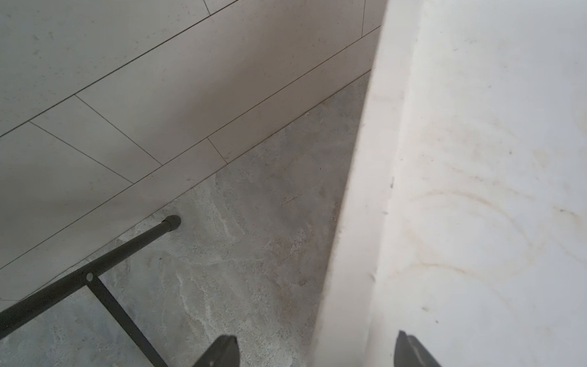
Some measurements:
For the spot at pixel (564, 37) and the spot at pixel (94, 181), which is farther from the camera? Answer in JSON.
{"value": "spot at pixel (94, 181)"}
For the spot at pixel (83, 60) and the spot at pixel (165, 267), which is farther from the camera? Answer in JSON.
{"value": "spot at pixel (165, 267)"}
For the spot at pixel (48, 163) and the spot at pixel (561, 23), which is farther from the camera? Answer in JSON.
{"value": "spot at pixel (48, 163)"}
